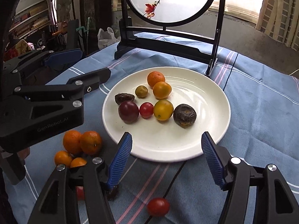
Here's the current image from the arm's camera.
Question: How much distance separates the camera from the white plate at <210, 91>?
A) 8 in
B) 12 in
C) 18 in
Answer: B) 12 in

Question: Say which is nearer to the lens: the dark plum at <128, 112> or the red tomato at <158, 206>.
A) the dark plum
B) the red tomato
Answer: B) the red tomato

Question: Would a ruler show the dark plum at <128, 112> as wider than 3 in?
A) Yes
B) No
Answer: B) No

